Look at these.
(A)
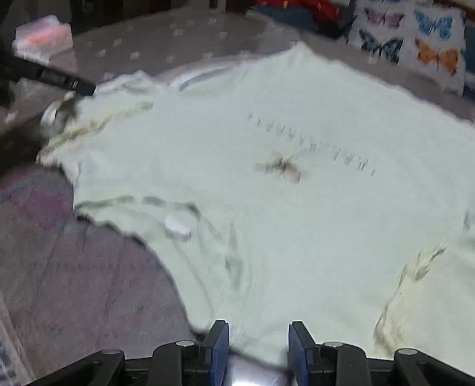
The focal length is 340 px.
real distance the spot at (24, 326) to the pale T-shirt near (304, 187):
24 centimeters
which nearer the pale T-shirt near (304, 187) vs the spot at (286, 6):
the pale T-shirt near (304, 187)
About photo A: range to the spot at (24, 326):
18 centimeters
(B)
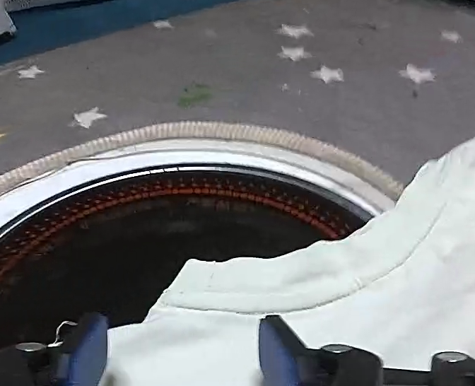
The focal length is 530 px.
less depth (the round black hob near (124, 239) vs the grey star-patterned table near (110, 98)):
the round black hob
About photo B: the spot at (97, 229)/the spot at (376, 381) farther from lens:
the spot at (97, 229)
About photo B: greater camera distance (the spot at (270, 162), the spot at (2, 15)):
the spot at (2, 15)
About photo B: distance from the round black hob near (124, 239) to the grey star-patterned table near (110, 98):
15 centimeters
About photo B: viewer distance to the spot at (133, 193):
30 centimeters
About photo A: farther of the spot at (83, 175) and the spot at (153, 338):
the spot at (83, 175)
